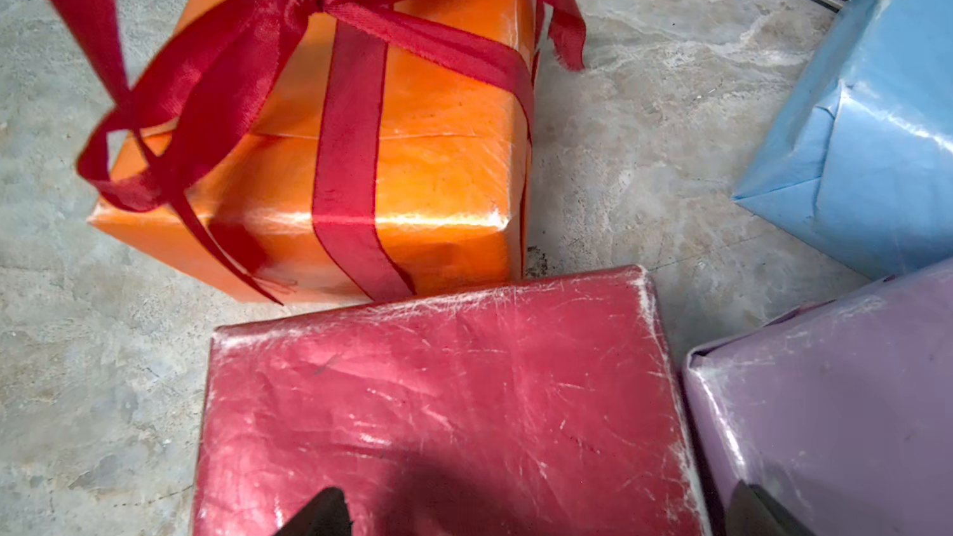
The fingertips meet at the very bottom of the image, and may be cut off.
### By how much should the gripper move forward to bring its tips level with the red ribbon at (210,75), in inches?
Close to 2.8 in.

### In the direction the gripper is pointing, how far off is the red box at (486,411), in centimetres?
Close to 2.6 cm.

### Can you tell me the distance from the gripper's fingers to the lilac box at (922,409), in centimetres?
Approximately 10.9 cm.

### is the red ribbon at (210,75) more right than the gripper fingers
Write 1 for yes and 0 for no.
0

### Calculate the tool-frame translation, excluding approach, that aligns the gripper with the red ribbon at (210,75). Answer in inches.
The gripper should go 3.7 in left and 3.1 in up.

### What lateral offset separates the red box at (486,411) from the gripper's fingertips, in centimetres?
About 1.2 cm left, I think.

